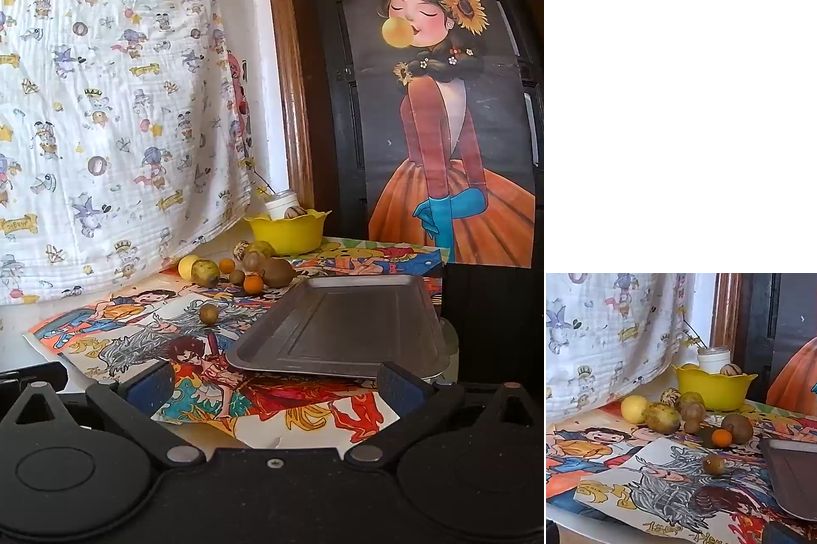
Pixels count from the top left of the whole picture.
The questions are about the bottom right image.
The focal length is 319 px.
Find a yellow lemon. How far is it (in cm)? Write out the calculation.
Location: (634, 409)
Edges: (629, 422), (637, 395)
Span in pixels = sqrt((637 - 629)^2 + (422 - 395)^2) = 28 px
Real span ≈ 5.1 cm
Distance = focal length * real span / span in pixels = 319 * 5.1 / 28 = 58.1 cm
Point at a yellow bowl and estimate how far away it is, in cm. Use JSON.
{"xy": [715, 388], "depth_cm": 70.8}
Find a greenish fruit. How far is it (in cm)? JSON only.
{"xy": [662, 417], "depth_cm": 51.5}
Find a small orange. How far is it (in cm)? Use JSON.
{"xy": [721, 438], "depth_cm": 49.3}
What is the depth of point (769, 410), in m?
0.830
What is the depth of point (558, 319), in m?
0.376
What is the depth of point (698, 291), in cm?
85.3
